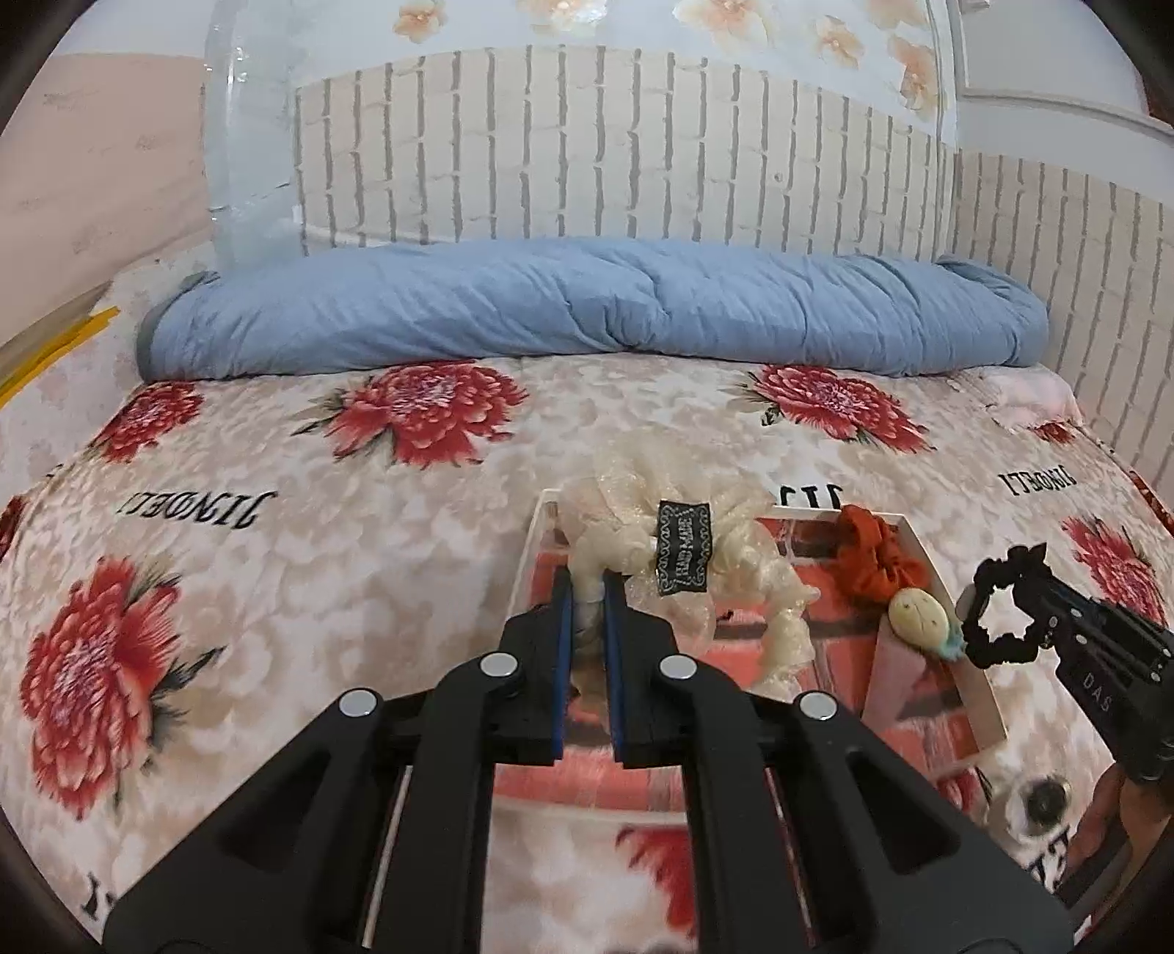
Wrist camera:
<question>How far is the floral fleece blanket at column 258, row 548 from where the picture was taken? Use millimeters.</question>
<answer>Roughly 321 millimeters.</answer>
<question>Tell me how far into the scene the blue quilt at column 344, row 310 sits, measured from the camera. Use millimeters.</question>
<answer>601 millimeters.</answer>
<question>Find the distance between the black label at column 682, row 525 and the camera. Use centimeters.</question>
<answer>The camera is 12.1 centimeters from the black label at column 682, row 525.</answer>
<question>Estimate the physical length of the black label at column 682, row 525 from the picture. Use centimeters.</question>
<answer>About 2.4 centimeters.</answer>
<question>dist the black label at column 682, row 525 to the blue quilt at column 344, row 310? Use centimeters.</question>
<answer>67.6 centimeters or so.</answer>
